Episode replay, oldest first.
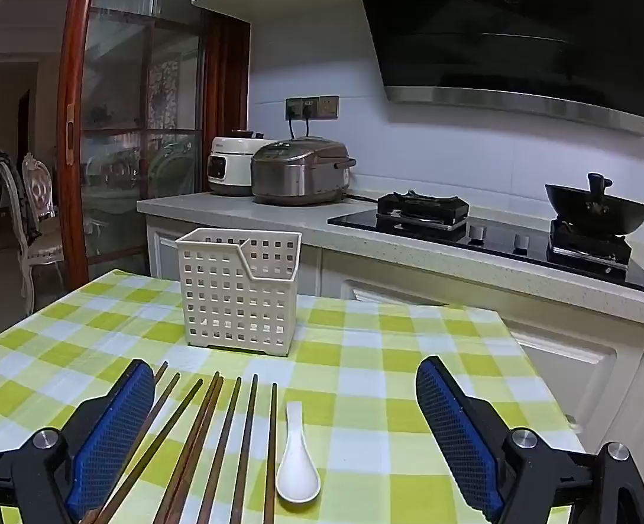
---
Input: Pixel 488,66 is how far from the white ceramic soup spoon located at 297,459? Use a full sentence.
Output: From the white ceramic soup spoon located at 297,459 to pixel 488,66 it is 109.1 cm.
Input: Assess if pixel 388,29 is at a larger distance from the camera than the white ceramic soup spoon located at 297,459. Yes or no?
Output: Yes.
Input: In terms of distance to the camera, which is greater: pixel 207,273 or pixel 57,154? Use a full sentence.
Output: Comparing pixel 207,273 with pixel 57,154, the object at greater depth is pixel 57,154.
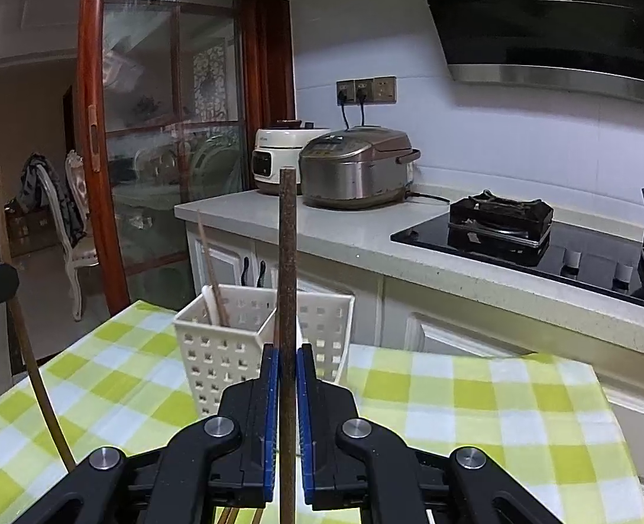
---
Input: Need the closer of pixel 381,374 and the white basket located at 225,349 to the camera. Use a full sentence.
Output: For pixel 381,374 versus the white basket located at 225,349, closer to the camera is the white basket located at 225,349.
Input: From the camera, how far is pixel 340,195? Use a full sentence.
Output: The z-distance from the camera to pixel 340,195 is 92.8 cm.
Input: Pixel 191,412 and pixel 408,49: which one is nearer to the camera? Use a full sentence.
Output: In the depth comparison of pixel 191,412 and pixel 408,49, the closer one is pixel 191,412.
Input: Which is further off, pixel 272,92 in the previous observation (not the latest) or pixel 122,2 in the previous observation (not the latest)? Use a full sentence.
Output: Of pixel 272,92 in the previous observation (not the latest) and pixel 122,2 in the previous observation (not the latest), the one with the larger depth is pixel 272,92 in the previous observation (not the latest).
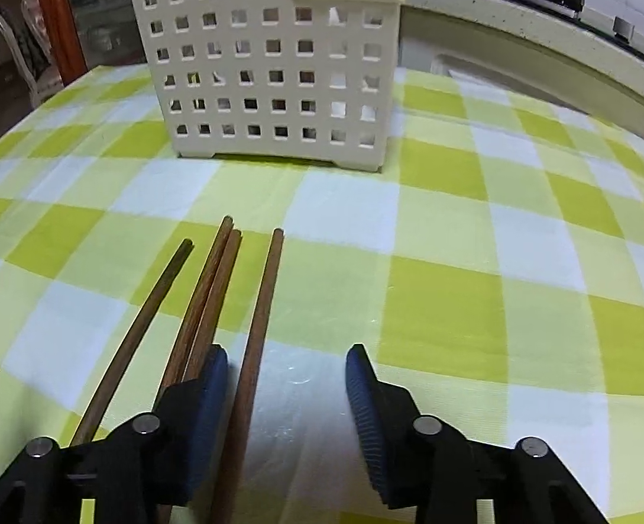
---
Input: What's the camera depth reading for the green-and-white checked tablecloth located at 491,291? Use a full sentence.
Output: The green-and-white checked tablecloth located at 491,291 is at a depth of 16.1 cm.
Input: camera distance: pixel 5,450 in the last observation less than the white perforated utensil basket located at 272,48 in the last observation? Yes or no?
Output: Yes.
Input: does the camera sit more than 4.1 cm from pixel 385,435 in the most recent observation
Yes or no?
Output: Yes.
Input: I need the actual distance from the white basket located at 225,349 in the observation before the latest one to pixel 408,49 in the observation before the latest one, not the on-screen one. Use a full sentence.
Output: The distance from the white basket located at 225,349 in the observation before the latest one to pixel 408,49 in the observation before the latest one is 114.8 cm.
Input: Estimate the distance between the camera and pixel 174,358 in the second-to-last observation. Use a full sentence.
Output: In camera coordinates, pixel 174,358 in the second-to-last observation has a depth of 48.7 cm.
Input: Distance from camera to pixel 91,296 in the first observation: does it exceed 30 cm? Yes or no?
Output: Yes.
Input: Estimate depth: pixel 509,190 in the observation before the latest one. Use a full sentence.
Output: By my estimate, pixel 509,190 in the observation before the latest one is 98.3 cm from the camera.
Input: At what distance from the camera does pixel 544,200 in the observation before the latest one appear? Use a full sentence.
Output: Pixel 544,200 in the observation before the latest one sits 91.4 cm from the camera.
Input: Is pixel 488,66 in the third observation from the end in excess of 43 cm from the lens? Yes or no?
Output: Yes.
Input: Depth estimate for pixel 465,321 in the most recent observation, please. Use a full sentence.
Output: Along the camera's viewing axis, pixel 465,321 in the most recent observation is 15.0 cm out.
